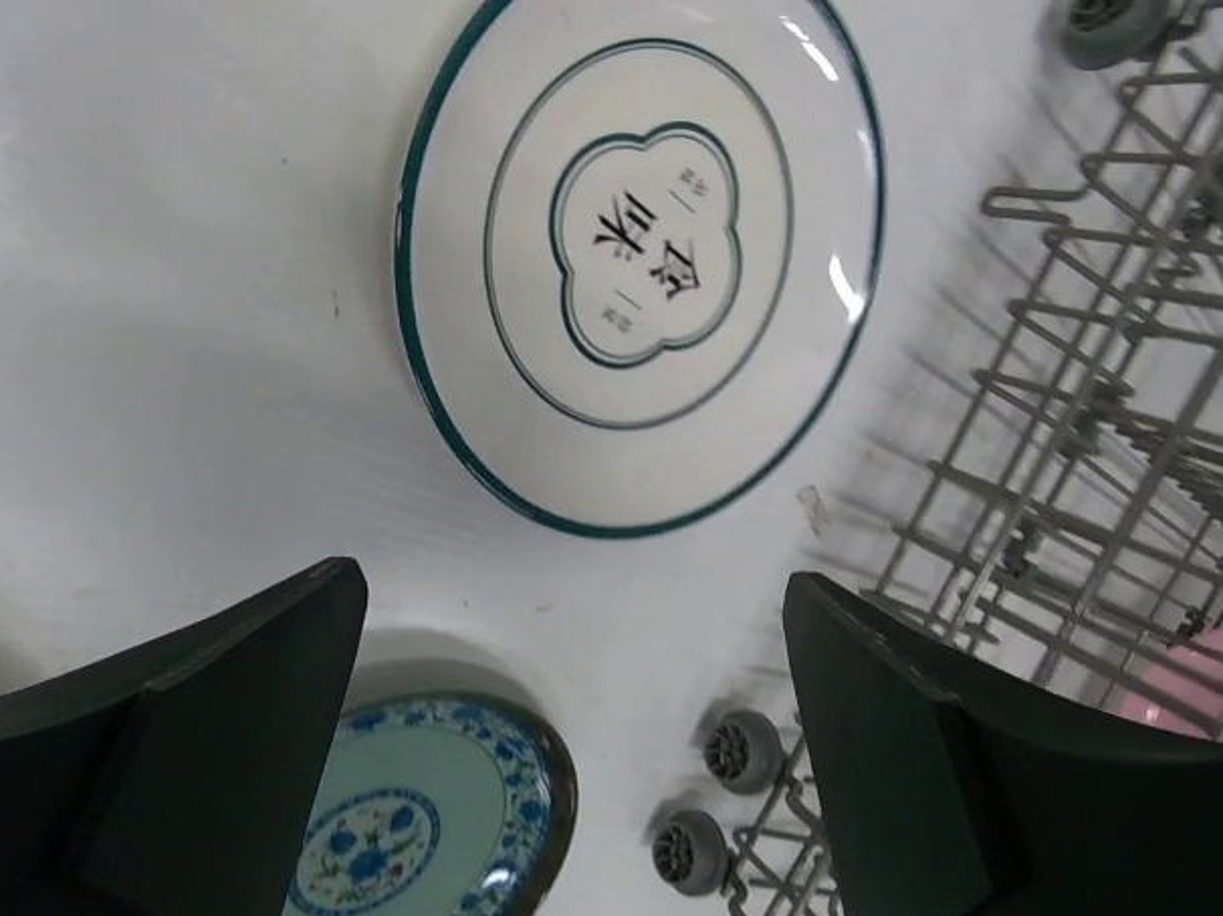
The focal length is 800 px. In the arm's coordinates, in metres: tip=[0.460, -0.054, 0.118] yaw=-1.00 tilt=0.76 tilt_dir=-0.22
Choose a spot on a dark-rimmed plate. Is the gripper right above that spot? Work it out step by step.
Dark-rimmed plate: pixel (642, 253)
Going straight down, the gripper lands at: (386, 442)
Gap right in the picture ~ 0.085 m
Gap up in the picture ~ 0.049 m
Picture right, in the arm's axes = (cos(yaw), sin(yaw)) = (cos(-1.00), sin(-1.00)) = (0.540, -0.841)
Picture up, in the arm's axes = (-sin(yaw), cos(yaw)) = (0.841, 0.540)
Move = gap right * picture right + gap up * picture up = 0.085 * (0.540, -0.841) + 0.049 * (0.841, 0.540) = (0.087, -0.045) m
New position = tip + move = (0.460, -0.054) + (0.087, -0.045) = (0.547, -0.099) m
Length of the move = sqrt(0.087**2 + (-0.045)**2) = 0.098 m
Lined up (within 0.02 m)? 0.098 >= 0.02, so no
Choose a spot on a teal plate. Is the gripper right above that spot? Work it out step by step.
Teal plate: pixel (412, 838)
Going straight down, the gripper lands at: (386, 442)
Gap right in the picture ~ -0.005 m, after correcting for the viewing angle (in raw pixels, the point is right of the landing spot)
Gap up in the picture ~ -0.148 m
Picture right, in the arm's axes = (cos(yaw), sin(yaw)) = (cos(-1.00), sin(-1.00)) = (0.540, -0.841)
Picture up, in the arm's axes = (-sin(yaw), cos(yaw)) = (0.841, 0.540)
Move = gap right * picture right + gap up * picture up = -0.005 * (0.540, -0.841) + (-0.148) * (0.841, 0.540) = (-0.127, -0.076) m
New position = tip + move = (0.460, -0.054) + (-0.127, -0.076) = (0.333, -0.130) m
Length of the move = sqrt((-0.127)**2 + (-0.076)**2) = 0.148 m
Lined up (within 0.02 m)? 0.148 >= 0.02, so no
